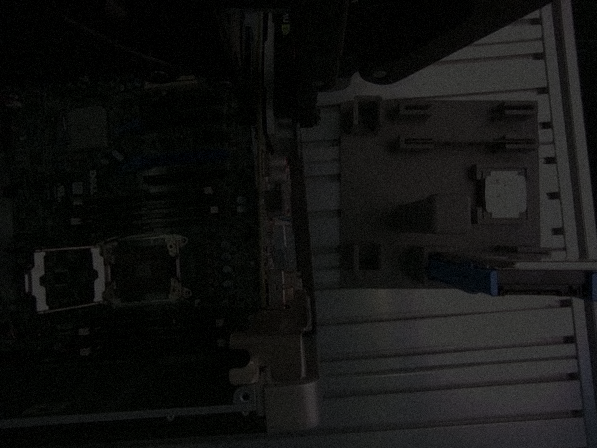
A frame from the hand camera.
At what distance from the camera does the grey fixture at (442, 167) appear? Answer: 0.40 m
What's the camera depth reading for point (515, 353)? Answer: 0.40 m
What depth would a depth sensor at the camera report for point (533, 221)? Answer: 0.40 m
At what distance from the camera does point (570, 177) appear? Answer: 0.41 m
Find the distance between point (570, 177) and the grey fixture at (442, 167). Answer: 0.15 m
